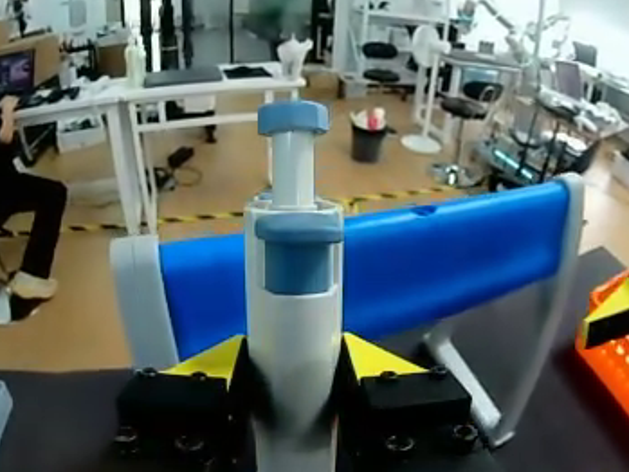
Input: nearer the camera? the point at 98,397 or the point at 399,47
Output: The point at 98,397
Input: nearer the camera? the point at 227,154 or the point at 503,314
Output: The point at 503,314
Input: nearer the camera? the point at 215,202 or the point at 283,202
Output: The point at 283,202
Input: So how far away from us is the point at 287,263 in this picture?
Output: Approximately 82 mm
